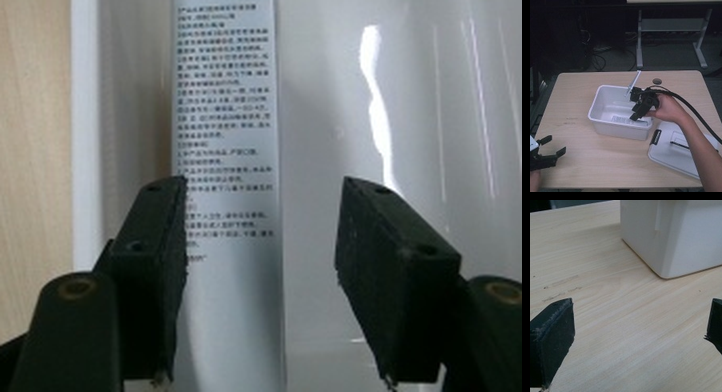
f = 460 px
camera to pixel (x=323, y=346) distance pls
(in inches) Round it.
9 inches.
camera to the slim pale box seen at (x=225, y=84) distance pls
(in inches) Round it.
6 inches.
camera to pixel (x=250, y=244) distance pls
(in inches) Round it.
6 inches.
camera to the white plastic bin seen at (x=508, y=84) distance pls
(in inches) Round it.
10 inches.
